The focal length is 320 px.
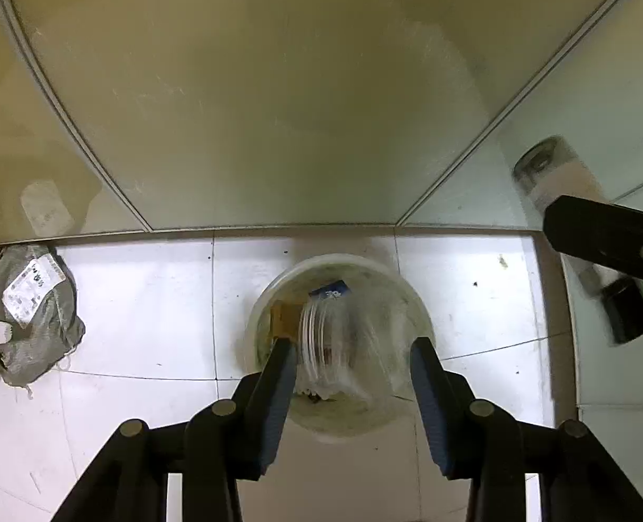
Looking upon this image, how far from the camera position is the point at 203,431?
0.219ft

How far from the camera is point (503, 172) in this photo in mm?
306

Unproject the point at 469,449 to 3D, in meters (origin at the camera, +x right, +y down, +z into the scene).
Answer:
(0.033, 0.044, 0.060)

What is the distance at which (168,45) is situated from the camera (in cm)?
14.1

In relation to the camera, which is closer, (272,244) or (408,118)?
(408,118)

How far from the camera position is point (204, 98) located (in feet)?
0.628

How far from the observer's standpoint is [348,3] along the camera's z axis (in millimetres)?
128

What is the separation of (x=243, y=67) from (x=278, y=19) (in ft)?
0.137

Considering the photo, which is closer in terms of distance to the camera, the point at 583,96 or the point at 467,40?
the point at 467,40

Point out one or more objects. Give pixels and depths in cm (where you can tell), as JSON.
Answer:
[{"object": "round white bin", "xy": [418, 306]}, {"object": "white floor tiles", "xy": [144, 295], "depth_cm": 42.3}, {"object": "clear plastic jar", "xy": [339, 348]}]

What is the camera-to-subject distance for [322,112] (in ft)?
0.720

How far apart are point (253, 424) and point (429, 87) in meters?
0.220

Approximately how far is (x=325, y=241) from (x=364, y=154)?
21.8cm

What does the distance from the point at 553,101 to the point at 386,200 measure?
0.224 metres

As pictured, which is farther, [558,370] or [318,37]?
[558,370]

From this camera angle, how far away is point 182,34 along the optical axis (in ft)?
0.446

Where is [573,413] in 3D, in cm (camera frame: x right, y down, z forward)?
(52.0, 32.6, 46.8)

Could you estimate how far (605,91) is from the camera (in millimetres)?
156
